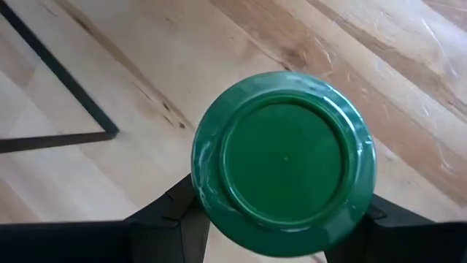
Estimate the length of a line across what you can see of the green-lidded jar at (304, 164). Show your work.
Real size ~ 4.9 cm
Opposite edges: (192, 164), (375, 164)
Size in the image = 375 - 192 = 183 px
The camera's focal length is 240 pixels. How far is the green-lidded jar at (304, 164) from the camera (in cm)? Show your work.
Distance = focal length * real size / size in the image = 240 * 4.9 / 183 = 6.4 cm
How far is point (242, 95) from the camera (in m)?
0.07
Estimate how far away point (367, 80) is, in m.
0.17
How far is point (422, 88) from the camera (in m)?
0.16
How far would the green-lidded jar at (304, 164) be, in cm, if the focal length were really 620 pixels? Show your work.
Distance = focal length * real size / size in the image = 620 * 4.9 / 183 = 16.6 cm
